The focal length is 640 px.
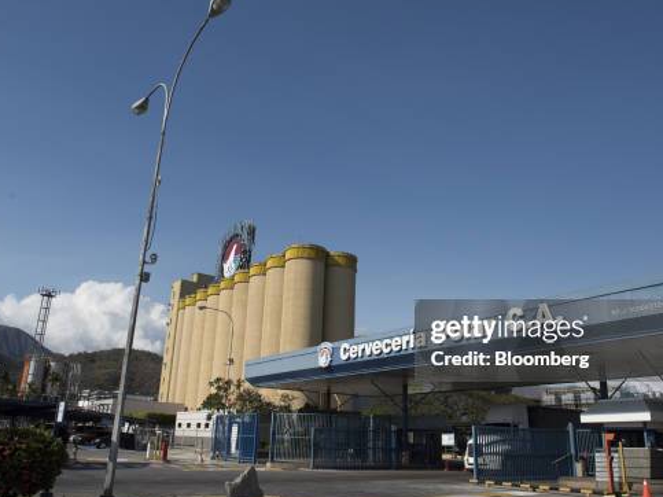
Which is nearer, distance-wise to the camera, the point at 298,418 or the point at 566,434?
the point at 566,434

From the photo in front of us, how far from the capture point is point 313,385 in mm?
44452

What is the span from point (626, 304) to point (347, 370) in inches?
647

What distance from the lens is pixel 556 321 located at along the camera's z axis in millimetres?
24982

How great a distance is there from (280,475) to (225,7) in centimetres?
1961

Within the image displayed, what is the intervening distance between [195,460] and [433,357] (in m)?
17.0

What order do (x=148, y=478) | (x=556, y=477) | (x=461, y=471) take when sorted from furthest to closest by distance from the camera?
(x=461, y=471) > (x=556, y=477) > (x=148, y=478)

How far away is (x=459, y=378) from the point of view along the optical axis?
35844mm

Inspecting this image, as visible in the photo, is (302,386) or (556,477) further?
(302,386)

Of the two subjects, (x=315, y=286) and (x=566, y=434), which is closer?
(x=566, y=434)

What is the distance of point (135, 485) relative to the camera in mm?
20128

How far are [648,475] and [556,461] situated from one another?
3.94 metres

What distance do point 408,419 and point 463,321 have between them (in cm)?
1302

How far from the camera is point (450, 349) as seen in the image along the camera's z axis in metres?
29.2

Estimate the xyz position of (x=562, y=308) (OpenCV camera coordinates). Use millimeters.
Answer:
(9030, 2346, 24823)

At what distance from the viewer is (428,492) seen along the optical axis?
67.9 feet

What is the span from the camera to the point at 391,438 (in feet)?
120

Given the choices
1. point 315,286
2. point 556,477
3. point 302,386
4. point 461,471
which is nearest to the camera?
point 556,477

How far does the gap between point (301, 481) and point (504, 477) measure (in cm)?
871

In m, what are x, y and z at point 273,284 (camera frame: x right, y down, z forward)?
(-6.64, 4.22, 73.47)

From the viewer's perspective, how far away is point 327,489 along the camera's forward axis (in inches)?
818

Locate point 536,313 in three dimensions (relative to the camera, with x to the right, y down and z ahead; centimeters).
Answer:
(830, 265, 2572)

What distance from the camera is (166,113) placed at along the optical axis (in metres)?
16.7
